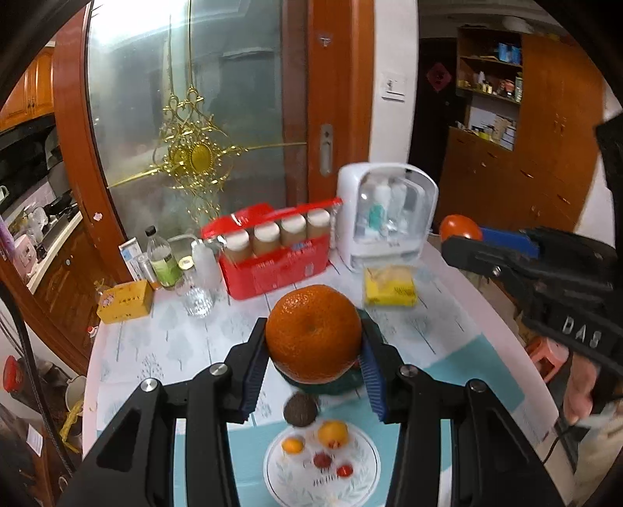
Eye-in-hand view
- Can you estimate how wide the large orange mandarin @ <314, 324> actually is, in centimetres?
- Looks like 4.2 centimetres.
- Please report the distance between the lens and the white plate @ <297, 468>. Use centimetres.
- The depth is 30.4 centimetres.
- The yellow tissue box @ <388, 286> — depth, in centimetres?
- Somewhere near 56.0 centimetres.
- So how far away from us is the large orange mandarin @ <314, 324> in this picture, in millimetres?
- Estimated at 96 millimetres.
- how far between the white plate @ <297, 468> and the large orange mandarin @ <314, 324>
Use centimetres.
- I get 39.1 centimetres.
